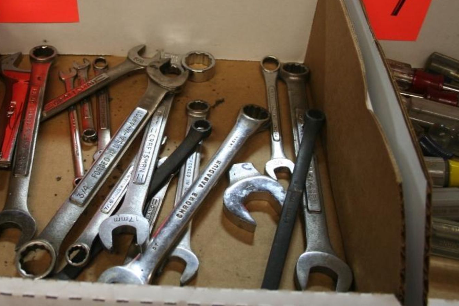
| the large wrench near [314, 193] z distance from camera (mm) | 618 |
